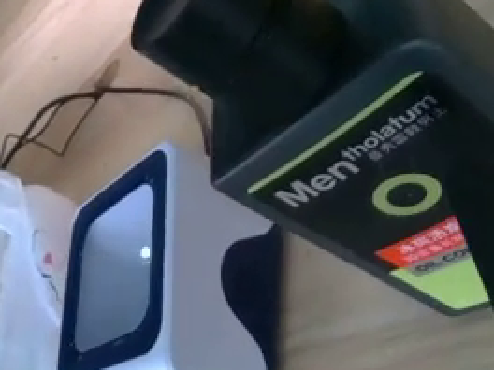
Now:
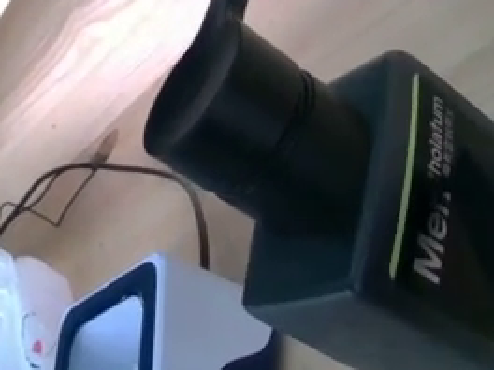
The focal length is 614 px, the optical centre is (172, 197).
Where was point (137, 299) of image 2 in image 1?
[148, 187]
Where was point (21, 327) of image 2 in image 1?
[31, 243]
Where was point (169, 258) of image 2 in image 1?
[177, 146]
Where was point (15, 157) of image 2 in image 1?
[17, 91]
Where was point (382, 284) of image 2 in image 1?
moved
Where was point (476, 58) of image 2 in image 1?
out of view
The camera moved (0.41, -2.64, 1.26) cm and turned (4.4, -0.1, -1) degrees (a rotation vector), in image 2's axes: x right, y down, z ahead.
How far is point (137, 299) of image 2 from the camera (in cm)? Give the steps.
Match in image 1: (148, 187)
Lens distortion: small
Corrected for the turn = (148, 187) rotated by (-4.4, 0.1, 1) degrees = (149, 234)
Shift in y = 234 - 299 = -65 px
Pixels from centre = 234 - 197 = 37 px
Depth = (focal length * move down - pixels from centre * move ahead) / shift = (614 * (-2.64) - 37 * 1.26) / (-65) = (-1620.96 - 46.62) / (-65) = -1667.58 / (-65) = 25.7 cm
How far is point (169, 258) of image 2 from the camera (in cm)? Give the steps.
Match in image 1: (177, 146)
Lens distortion: small
Corrected for the turn = (177, 146) rotated by (-4.4, 0.1, 1) degrees = (179, 193)
Shift in y = 193 - 258 = -65 px
Pixels from centre = 193 - 197 = -4 px
Depth = (focal length * move down - pixels from centre * move ahead) / shift = (614 * (-2.64) - (-4) * 1.26) / (-65) = (-1620.96 - (-5.04)) / (-65) = -1615.92 / (-65) = 24.9 cm
